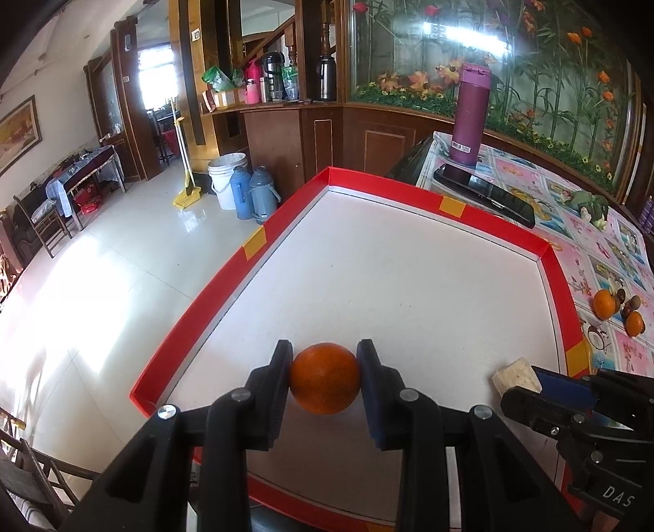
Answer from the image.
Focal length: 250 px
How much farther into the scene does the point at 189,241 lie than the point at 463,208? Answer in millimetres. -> 1308
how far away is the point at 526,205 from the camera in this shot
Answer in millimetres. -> 287
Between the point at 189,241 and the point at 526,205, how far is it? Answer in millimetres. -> 1749
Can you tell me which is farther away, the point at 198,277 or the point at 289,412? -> point at 198,277
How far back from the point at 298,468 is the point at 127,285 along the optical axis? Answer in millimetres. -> 1171
